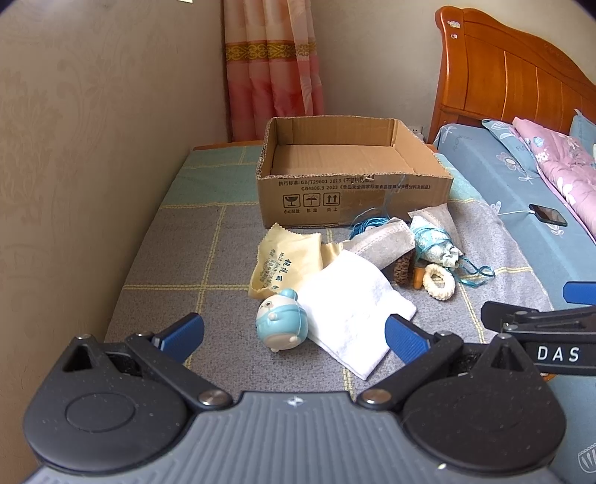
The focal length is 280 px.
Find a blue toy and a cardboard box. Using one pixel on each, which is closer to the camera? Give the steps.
Blue toy: at (281, 320), depth ≈ 21.9 cm
Cardboard box: at (354, 194), depth ≈ 32.3 cm
Comparison: 21.9 < 32.3
Answer: blue toy
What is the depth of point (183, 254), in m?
0.334
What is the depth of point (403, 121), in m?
1.253
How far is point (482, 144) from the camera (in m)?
0.896
